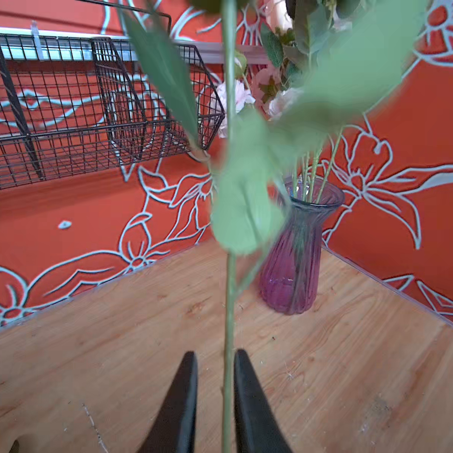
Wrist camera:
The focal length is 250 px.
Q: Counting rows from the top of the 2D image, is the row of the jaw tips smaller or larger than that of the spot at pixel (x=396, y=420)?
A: Smaller.
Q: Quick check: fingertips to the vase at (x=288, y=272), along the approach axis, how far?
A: 28.8 cm.
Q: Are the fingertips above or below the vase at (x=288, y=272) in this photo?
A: Below.
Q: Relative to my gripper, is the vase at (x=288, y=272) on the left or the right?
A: Right.
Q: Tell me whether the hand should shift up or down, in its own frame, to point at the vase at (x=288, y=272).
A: Down.
